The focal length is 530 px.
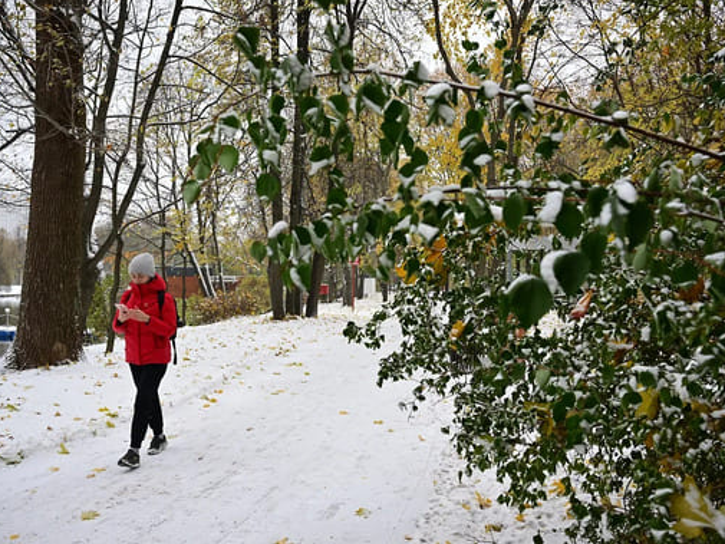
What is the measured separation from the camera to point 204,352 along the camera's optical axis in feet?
32.8

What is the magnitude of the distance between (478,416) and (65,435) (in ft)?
15.1

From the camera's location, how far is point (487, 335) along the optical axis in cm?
234

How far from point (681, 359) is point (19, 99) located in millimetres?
12038

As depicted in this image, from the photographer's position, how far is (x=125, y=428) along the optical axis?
5710 mm

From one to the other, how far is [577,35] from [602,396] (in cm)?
1022

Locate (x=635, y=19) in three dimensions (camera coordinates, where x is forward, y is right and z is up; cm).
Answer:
(410, 207, 191)

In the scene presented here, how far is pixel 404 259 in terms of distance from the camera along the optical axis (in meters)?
2.38

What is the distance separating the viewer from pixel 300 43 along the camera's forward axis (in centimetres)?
1474

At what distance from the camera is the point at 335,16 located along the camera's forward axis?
1.55m

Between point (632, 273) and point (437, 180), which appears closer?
point (632, 273)

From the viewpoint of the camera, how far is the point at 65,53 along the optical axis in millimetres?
7770

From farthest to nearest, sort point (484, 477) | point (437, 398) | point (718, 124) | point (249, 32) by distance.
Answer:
point (437, 398), point (484, 477), point (718, 124), point (249, 32)

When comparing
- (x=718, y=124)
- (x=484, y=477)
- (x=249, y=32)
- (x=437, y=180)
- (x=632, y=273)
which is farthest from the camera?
(x=437, y=180)

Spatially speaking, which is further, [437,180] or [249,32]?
[437,180]

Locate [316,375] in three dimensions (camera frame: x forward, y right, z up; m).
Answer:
(8.72, -0.76, -1.73)

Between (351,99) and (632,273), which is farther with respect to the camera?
(632,273)

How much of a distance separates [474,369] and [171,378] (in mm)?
6281

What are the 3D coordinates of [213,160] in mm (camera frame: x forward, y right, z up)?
(1402, -395, 295)

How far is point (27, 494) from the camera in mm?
4017

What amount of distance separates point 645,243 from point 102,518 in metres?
3.93

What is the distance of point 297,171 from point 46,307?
28.9 ft

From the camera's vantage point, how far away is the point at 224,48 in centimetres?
1050
